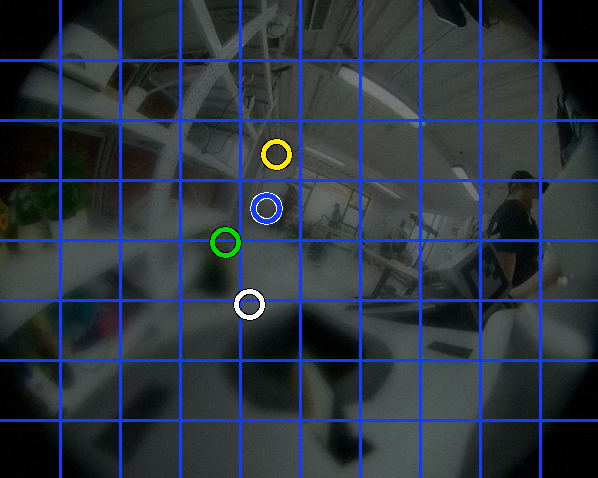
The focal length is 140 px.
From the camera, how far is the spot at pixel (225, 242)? Around 2.18 m.
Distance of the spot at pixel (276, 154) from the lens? Looks like 4.17 m.
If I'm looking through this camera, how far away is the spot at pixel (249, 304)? Estimated at 1.14 m.
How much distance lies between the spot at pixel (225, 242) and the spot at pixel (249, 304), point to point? ~1.41 m
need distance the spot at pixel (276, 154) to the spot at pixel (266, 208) Best guess: 1.82 m.
